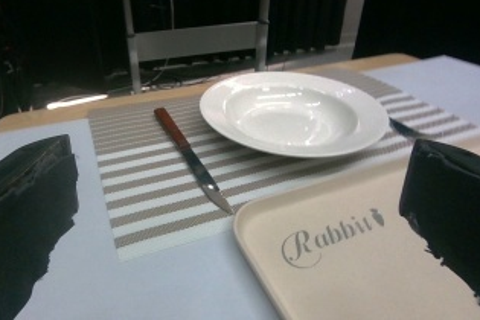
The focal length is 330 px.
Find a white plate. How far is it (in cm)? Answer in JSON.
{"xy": [293, 115], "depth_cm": 42.7}
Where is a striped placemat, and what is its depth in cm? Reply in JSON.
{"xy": [163, 215], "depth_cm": 28.6}
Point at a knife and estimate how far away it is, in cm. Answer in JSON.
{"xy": [206, 180], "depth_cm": 32.3}
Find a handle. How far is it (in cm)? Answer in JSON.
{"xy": [168, 124], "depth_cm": 40.3}
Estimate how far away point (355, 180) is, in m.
0.315
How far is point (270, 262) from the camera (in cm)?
24.1
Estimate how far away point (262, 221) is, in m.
0.276
